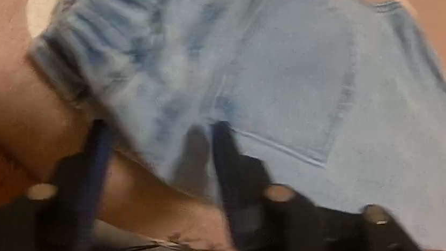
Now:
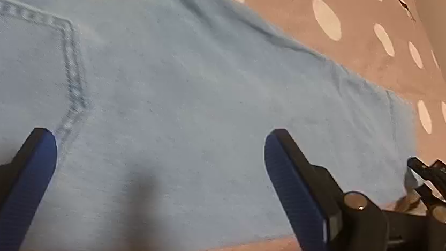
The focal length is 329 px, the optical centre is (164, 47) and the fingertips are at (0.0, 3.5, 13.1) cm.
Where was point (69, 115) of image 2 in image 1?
[342, 106]
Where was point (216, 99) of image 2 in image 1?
[408, 121]
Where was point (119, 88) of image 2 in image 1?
[367, 93]
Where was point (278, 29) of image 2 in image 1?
[445, 75]
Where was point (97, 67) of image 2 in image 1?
[361, 70]
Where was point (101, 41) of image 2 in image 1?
[364, 48]
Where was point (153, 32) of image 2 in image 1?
[382, 51]
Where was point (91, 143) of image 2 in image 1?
[348, 134]
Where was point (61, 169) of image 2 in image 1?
[330, 153]
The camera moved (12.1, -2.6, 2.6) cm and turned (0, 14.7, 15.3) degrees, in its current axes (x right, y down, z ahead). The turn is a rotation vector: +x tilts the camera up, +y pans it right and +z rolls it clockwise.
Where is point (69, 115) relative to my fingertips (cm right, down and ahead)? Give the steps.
Match in image 1: (342, 106)
Lens distortion: too large to triangulate
Depth by eye: about 17.9 cm
Right of the camera: about -5.4 cm
Down from the camera: about 3.8 cm
From the fingertips = (right, down, depth) - fingertips = (-5.4, 3.8, 17.9) - (0.0, 3.5, 13.1) = (-5.4, 0.3, 4.8) cm
Between the fingers? no
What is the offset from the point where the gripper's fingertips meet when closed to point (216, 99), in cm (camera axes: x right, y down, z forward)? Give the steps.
Match in image 1: (408, 121)
Lens distortion: too large to triangulate
Depth by eye: about 25.5 cm
Right of the camera: about 4.2 cm
Down from the camera: about 4.0 cm
From the fingertips = (right, down, depth) - fingertips = (4.2, 4.0, 25.5) - (0.0, 3.5, 13.1) = (4.2, 0.5, 12.4) cm
Between the fingers? no
